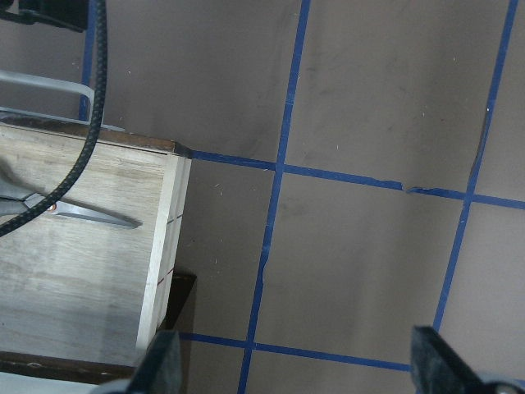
Relative to my fingers, the scissors at [17, 199] are on my left.
The forward distance from the fingertips along the approach axis to the scissors at [17, 199] is 19.1 centimetres.
